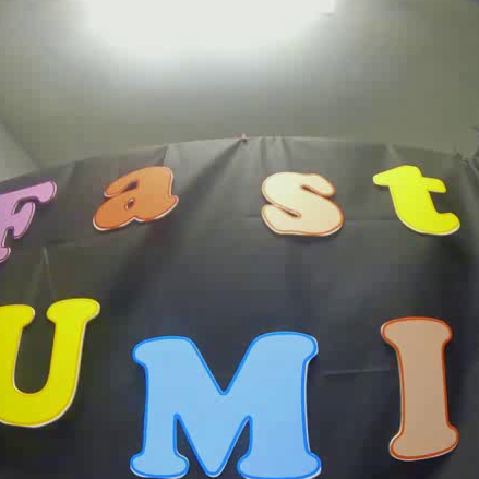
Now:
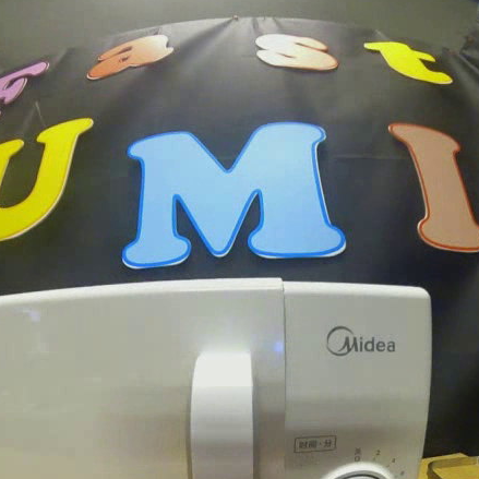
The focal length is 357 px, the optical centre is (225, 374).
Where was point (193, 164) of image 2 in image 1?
[193, 381]
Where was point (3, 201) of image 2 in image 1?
[20, 382]
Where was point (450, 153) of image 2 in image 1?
[439, 346]
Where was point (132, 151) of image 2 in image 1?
[137, 353]
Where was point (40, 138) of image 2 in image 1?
[50, 313]
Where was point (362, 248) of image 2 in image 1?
[337, 469]
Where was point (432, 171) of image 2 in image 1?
[415, 378]
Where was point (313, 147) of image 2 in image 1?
[304, 365]
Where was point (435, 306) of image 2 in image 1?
out of view
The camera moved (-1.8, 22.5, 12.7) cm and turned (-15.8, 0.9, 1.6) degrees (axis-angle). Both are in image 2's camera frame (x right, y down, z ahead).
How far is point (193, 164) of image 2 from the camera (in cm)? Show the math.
Same point in image 1: (193, 381)
Lens distortion: too large to triangulate
Depth by eye ≈ 47.5 cm
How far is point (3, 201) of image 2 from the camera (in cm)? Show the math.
Same point in image 1: (20, 382)
Lens distortion: too large to triangulate
Depth by eye ≈ 50.4 cm
